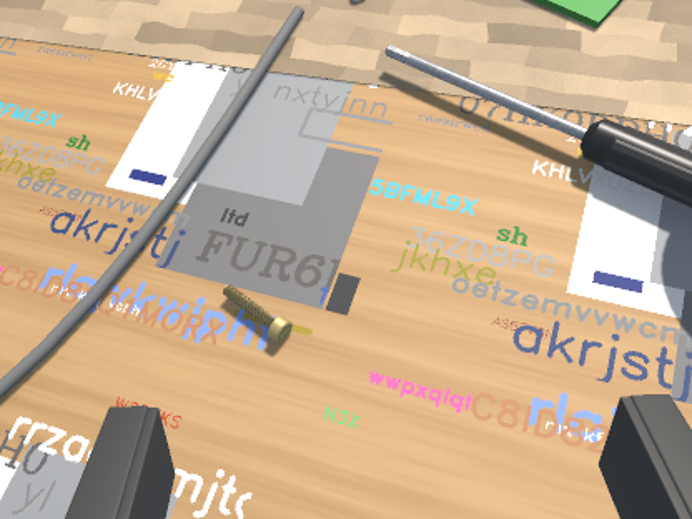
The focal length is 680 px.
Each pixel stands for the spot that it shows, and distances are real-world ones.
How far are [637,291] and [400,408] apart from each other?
81mm

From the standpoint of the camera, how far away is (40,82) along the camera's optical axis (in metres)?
0.280

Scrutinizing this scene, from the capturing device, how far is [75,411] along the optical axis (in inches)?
8.01

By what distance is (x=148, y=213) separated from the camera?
240mm

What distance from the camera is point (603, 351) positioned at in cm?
19.9

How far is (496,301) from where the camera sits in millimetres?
210

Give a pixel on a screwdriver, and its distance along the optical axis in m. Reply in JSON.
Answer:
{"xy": [644, 160], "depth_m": 0.216}

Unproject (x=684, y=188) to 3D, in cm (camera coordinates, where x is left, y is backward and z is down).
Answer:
(-10.3, -21.3, -2.1)

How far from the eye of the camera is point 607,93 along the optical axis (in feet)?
0.815

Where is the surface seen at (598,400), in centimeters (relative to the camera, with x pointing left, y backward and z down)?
(-7.1, -19.2, 4.0)

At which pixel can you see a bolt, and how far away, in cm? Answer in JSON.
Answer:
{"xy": [257, 311], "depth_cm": 21.0}

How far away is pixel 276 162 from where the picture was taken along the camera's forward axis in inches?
9.72

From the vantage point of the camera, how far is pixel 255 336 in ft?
0.693
